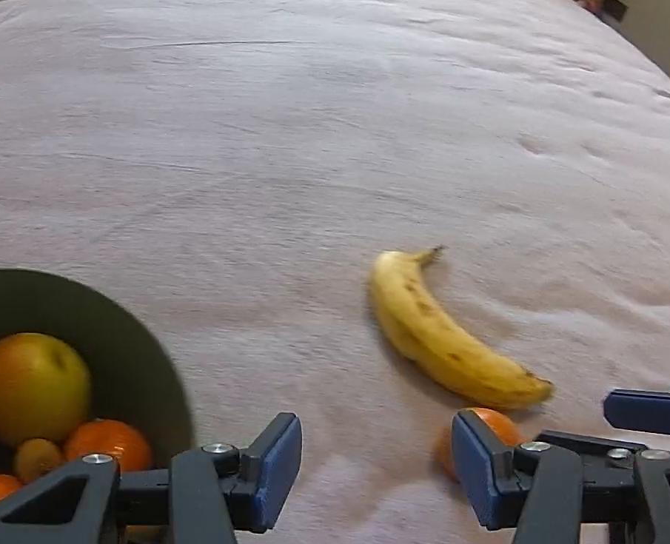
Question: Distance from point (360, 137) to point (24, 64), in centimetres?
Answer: 39.7 centimetres

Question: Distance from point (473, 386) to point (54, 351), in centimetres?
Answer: 23.7 centimetres

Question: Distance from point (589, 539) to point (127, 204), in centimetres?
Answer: 39.5 centimetres

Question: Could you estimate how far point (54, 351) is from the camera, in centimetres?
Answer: 24.7 centimetres

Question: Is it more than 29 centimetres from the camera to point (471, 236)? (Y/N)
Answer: Y

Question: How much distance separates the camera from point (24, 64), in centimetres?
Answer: 53.1 centimetres

